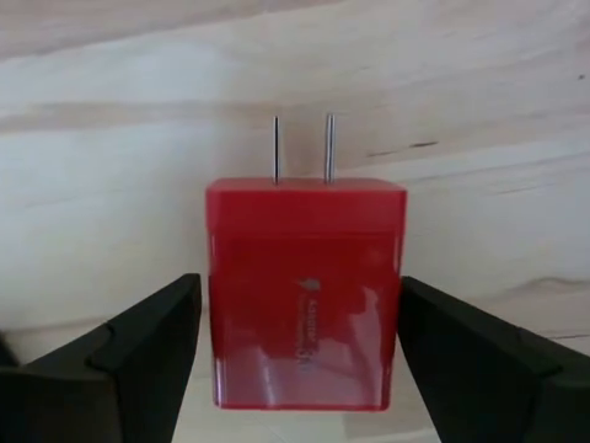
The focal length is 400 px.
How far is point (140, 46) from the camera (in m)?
0.114
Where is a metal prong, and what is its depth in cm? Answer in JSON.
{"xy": [330, 116], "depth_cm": 11.6}
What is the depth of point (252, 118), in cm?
11.7
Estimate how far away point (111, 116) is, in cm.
11.8
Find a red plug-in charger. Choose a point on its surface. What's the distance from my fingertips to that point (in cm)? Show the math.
Where the fingertips would meet: at (299, 290), depth: about 10.9 cm
Red plug-in charger: at (305, 233), depth: about 8.9 cm
Forward = object depth - fingertip depth = 8.9 - 10.9 = -2.0 cm
Right of the fingertips: about -0.1 cm
Down from the fingertips: about -1.6 cm
Total distance = sqrt(forward^2 + right^2 + down^2) = sqrt((-2.0)^2 + (-0.1)^2 + (-1.6)^2) = 2.6 cm
